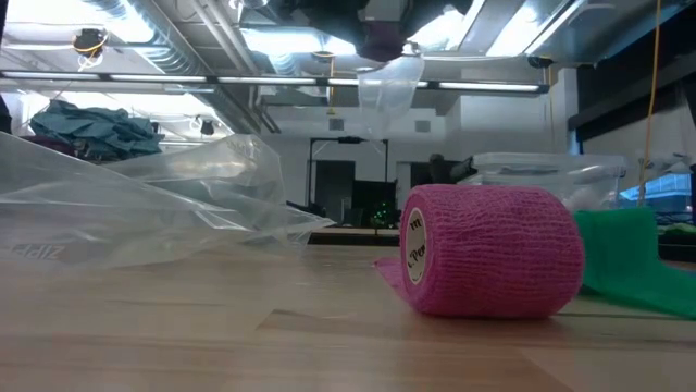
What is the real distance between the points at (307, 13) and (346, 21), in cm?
5.5
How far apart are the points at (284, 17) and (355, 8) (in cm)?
15.4
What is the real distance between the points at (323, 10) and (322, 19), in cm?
1.2
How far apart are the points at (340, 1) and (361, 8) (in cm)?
2.6
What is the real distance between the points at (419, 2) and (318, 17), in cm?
14.5
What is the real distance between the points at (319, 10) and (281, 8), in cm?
6.3
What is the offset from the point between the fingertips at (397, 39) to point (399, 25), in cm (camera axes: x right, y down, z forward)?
0.2, -1.6, -1.1
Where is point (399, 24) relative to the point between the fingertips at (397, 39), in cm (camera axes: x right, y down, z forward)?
0.2, -1.8, -1.0
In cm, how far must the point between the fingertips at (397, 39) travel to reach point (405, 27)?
2.2
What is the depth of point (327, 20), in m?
0.452
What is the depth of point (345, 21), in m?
0.473
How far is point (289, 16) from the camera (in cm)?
49.5
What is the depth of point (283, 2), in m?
0.492
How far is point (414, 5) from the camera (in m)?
0.494
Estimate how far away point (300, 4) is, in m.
0.455
